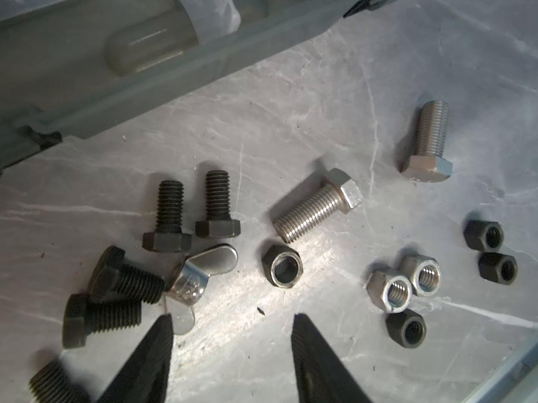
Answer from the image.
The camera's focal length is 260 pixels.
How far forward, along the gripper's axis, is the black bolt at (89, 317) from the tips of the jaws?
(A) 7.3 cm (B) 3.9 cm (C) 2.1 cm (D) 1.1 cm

C

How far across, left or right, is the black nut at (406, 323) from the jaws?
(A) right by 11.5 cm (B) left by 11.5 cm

A

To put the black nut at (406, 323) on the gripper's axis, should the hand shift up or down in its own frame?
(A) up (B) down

B

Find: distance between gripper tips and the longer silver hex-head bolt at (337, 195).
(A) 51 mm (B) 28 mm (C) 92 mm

C

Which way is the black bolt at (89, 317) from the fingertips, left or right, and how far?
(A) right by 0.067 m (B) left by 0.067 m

B

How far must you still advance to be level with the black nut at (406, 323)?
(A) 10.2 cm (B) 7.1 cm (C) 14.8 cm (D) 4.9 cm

D

